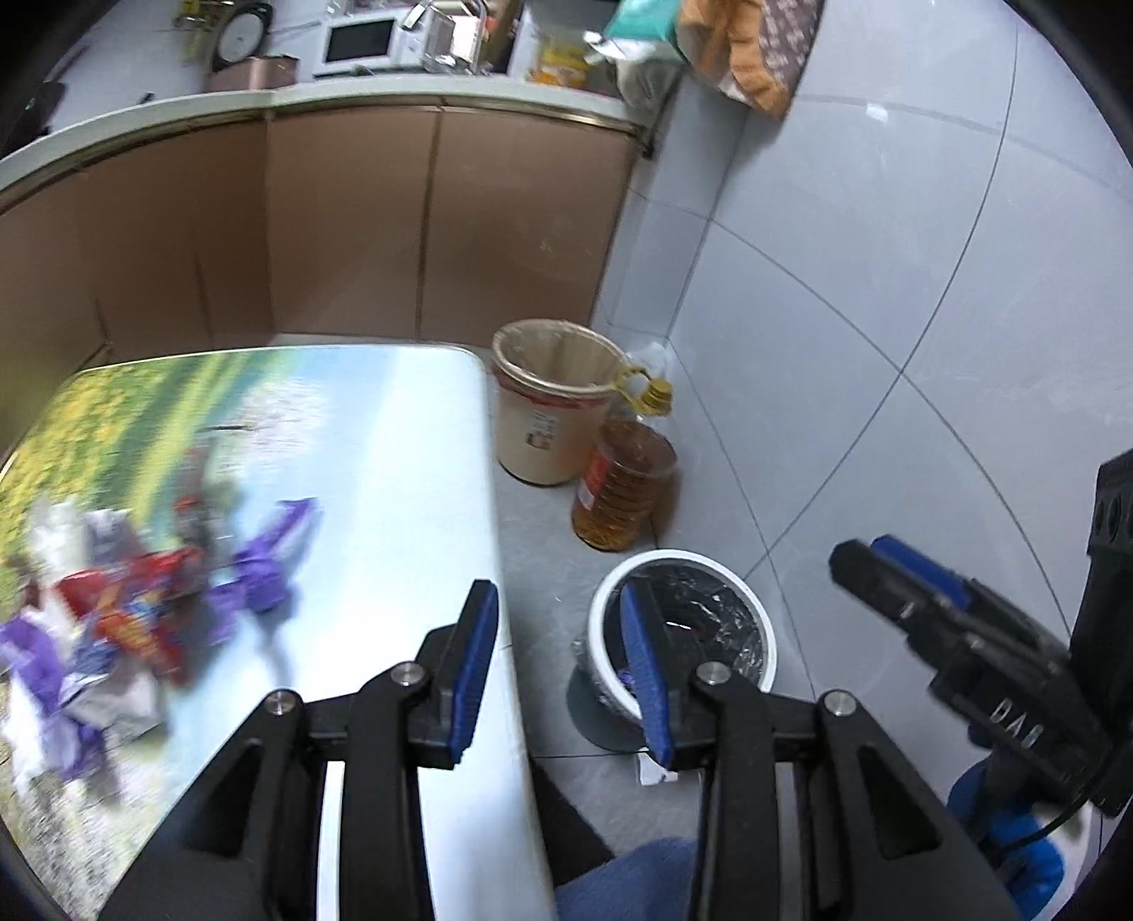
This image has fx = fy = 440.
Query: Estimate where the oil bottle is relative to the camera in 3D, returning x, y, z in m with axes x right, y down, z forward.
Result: (0.109, 0.020, 0.743)
